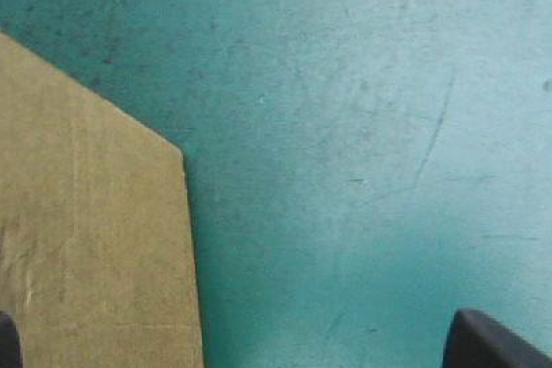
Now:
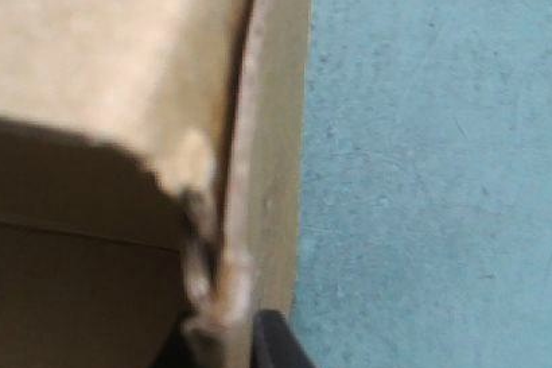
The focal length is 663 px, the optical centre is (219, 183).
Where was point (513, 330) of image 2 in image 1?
[374, 235]
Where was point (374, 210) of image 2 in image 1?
[252, 115]
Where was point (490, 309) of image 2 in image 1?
[354, 214]
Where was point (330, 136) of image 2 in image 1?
[213, 32]
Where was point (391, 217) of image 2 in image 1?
[267, 121]
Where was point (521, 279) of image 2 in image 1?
[389, 183]
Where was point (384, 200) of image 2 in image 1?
[262, 102]
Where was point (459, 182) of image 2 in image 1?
[340, 78]
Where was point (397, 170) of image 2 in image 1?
[278, 68]
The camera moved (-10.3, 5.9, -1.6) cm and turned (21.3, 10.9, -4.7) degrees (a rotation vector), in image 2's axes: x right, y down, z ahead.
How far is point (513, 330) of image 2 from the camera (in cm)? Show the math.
Same point in image 1: (374, 235)
Lens distortion: small
Without the rotation = (374, 235) rotated by (-21.3, -10.9, 4.7) degrees = (237, 507)
Parallax in x = 237 - 513 = -276 px
Pixels from centre = 237 - 219 = 18 px
Depth = (focal length × move right - pixels from centre × move ahead) / parallax = (663 × (-10.3) - 18 × (-1.6)) / (-276) = (-6828.9 - (-28.8)) / (-276) = -6800.1 / (-276) = 24.6 cm
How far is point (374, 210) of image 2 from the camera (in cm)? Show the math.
Same point in image 1: (252, 115)
Lens distortion: small
Without the rotation = (252, 115) rotated by (-21.3, -10.9, 4.7) degrees = (118, 365)
Parallax in x = 118 - 374 = -256 px
Pixels from centre = 118 - 219 = -101 px
Depth = (focal length × move right - pixels from centre × move ahead) / parallax = (663 × (-10.3) - (-101) × (-1.6)) / (-256) = (-6828.9 - 161.6) / (-256) = -6990.5 / (-256) = 27.3 cm
